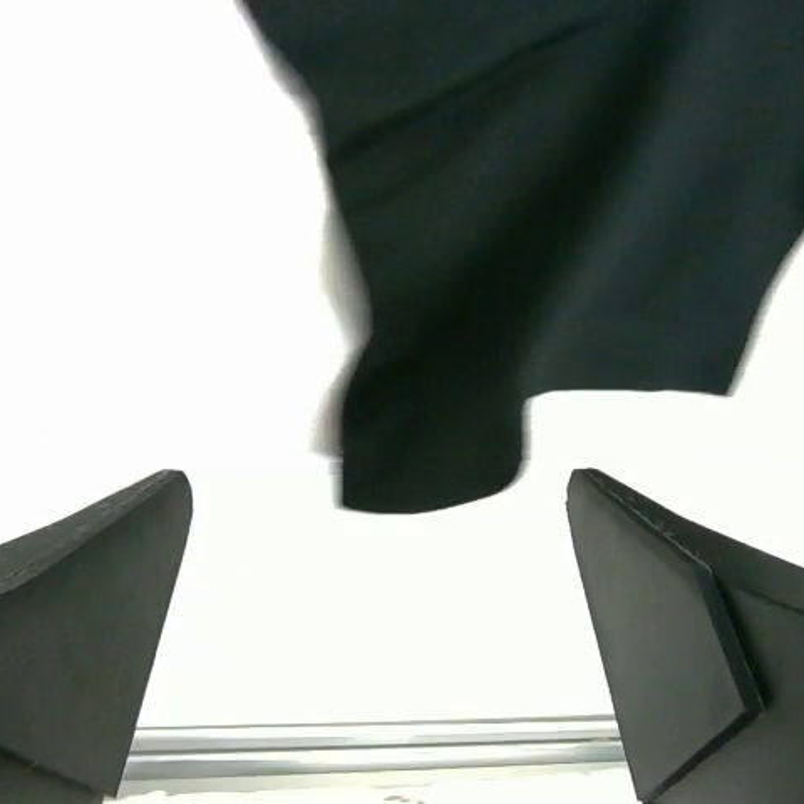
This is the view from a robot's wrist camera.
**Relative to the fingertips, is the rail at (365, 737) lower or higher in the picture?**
lower

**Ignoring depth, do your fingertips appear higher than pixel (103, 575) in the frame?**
yes

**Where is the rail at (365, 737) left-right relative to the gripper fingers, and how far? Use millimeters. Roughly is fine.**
left 8

